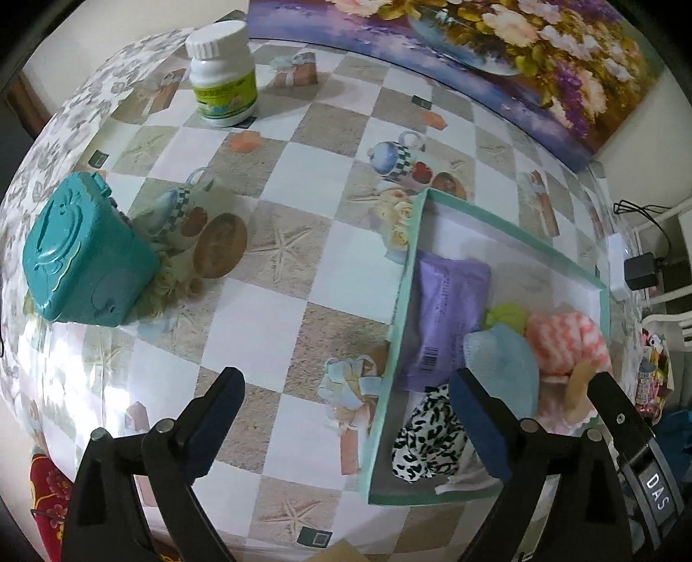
Question: Now find how far the surface at 426,272 is from the surface at 357,181.
Answer: 99 millimeters

Question: Depth to the surface at 428,153, please.
Answer: 230 millimeters

Question: How far back from the lens is the surface at 469,98?
Answer: 271 millimeters

Question: What's nearer the camera in this picture, the surface at 524,219 or the surface at 426,272?
Answer: the surface at 426,272

Question: Camera-wise, the surface at 357,181 or the surface at 297,479, which is closer?
Answer: the surface at 297,479

